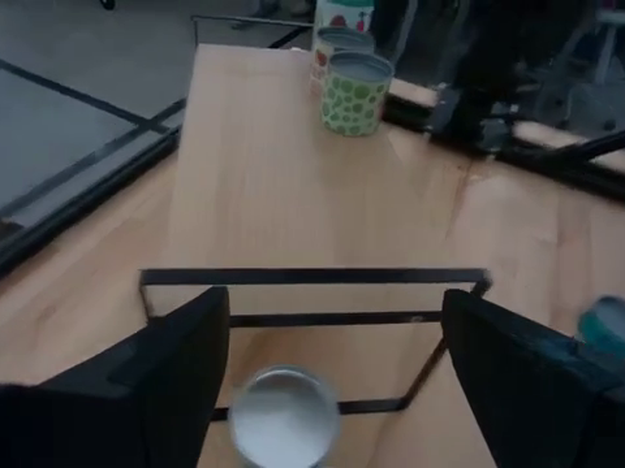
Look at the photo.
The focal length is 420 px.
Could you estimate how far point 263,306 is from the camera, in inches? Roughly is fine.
10in
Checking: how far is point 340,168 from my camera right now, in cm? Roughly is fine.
37cm
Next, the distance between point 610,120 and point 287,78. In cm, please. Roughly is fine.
290cm
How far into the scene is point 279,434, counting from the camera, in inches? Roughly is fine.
10in
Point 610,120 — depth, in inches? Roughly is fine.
104in
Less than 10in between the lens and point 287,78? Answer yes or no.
no
